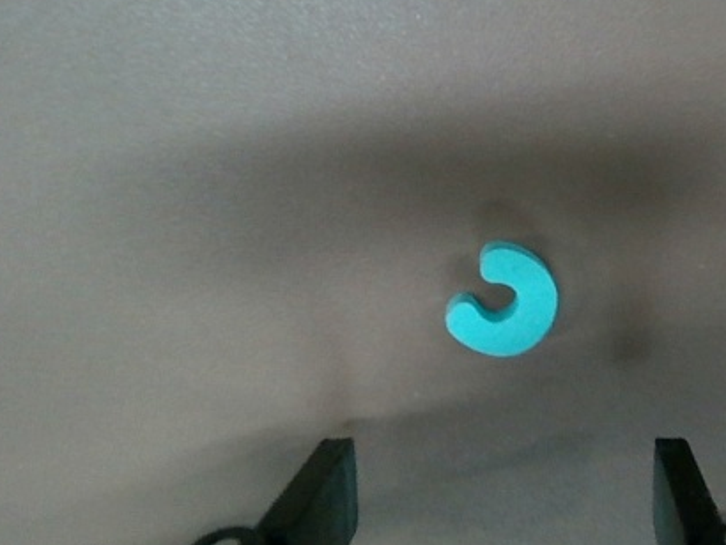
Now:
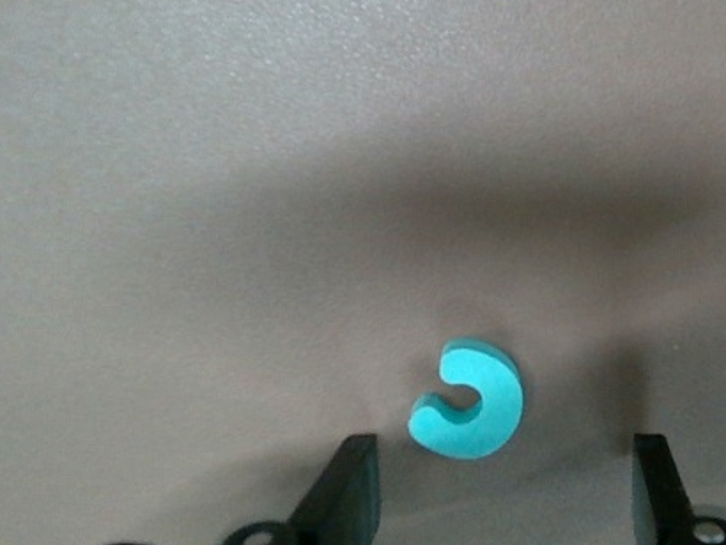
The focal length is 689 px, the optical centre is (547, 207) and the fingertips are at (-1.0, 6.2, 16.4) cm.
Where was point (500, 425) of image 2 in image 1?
[533, 325]
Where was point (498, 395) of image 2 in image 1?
[534, 296]
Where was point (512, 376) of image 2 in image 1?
[548, 278]
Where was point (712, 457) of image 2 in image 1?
[724, 376]
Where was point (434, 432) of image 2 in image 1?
[470, 329]
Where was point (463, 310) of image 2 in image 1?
[503, 213]
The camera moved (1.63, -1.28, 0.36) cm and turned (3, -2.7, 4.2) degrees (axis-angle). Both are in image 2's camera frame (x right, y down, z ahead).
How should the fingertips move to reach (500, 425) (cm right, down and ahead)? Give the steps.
Match in image 1: (533, 325)
Lens distortion: small
Without the rotation = (533, 325) rotated by (-3, 2.7, -4.2) degrees = (576, 362)
Parallax in x = 576 - 500 = 76 px
Pixels from centre = 576 - 547 = 29 px
Depth = (focal length * move right - pixels from centre * move ahead) / parallax = (689 * 1.63 - 29 * 0.36) / 76 = (1123.07 - 10.44) / 76 = 1112.63 / 76 = 14.6 cm
Right of the camera = (x - centre x) * depth / focal length = (500 - 547) * 14.6 / 689 = -1.0 cm
Down from the camera = (y - centre y) * depth / focal length = (425 - 207) * 14.6 / 689 = 4.6 cm
From the fingertips = (right, down, depth) - fingertips = (-1.0, 4.6, 14.6) - (-1.0, 6.2, 16.4) = (0.0, -1.6, -1.8) cm
Would the fingertips close on that exact spot? maybe
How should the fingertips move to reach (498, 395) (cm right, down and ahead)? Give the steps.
Match in image 1: (534, 296)
Lens distortion: small
Without the rotation = (534, 296) rotated by (-3, 2.7, -4.2) degrees = (574, 333)
Parallax in x = 574 - 498 = 76 px
Pixels from centre = 574 - 547 = 27 px
Depth = (focal length * move right - pixels from centre * move ahead) / parallax = (689 * 1.63 - 27 * 0.36) / 76 = (1123.07 - 9.72) / 76 = 1113.35 / 76 = 14.6 cm
Right of the camera = (x - centre x) * depth / focal length = (498 - 547) * 14.6 / 689 = -1.0 cm
Down from the camera = (y - centre y) * depth / focal length = (395 - 207) * 14.6 / 689 = 4.0 cm
From the fingertips = (right, down, depth) - fingertips = (-1.0, 4.0, 14.6) - (-1.0, 6.2, 16.4) = (0.0, -2.2, -1.8) cm
Would the fingertips close on that exact spot? no
